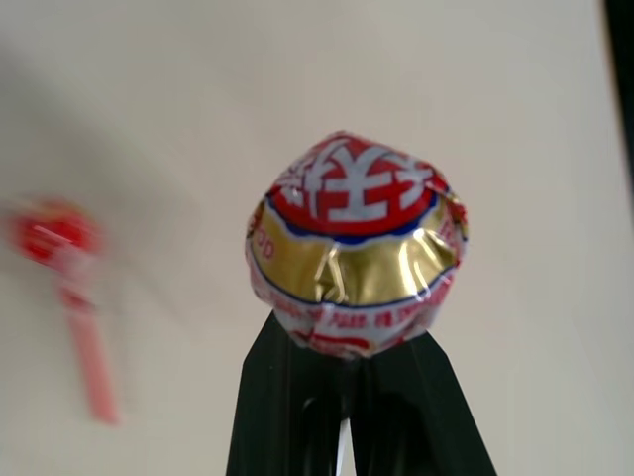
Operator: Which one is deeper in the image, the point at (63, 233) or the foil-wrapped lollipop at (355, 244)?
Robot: It's the point at (63, 233).
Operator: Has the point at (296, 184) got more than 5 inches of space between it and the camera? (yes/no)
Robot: no
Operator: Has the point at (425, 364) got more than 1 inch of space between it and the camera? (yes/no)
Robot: yes
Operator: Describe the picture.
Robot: A wrapped candy in red, gold and white is in sharp view at a dark gripper's jaws, with a blurry red item with a pink stick lying on a pale surface to the left.
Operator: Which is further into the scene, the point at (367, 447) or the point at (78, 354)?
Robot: The point at (78, 354) is farther.
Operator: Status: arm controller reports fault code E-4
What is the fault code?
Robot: The fault code is E-4.
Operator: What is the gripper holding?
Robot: It appears to be holding a lollipop in a red, gold and white wrapper.
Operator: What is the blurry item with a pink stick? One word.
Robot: Lollipop
